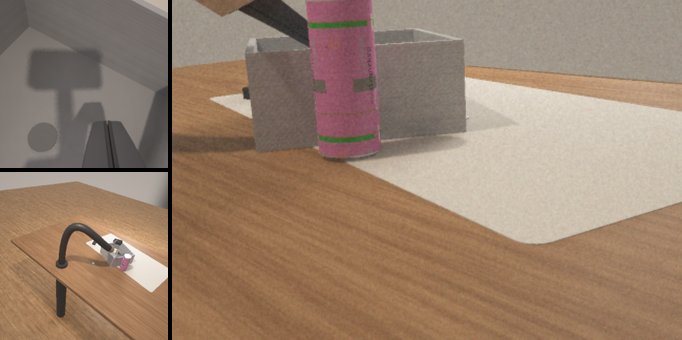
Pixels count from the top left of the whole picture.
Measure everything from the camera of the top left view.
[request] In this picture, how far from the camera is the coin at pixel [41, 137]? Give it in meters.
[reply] 0.148 m
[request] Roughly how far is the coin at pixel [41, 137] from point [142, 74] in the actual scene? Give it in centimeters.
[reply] 12.2 cm
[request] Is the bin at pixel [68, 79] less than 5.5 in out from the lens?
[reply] No
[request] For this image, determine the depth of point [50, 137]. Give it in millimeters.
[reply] 149 mm
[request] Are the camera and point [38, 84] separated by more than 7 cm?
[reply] Yes
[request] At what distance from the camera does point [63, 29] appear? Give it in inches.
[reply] 7.2 in
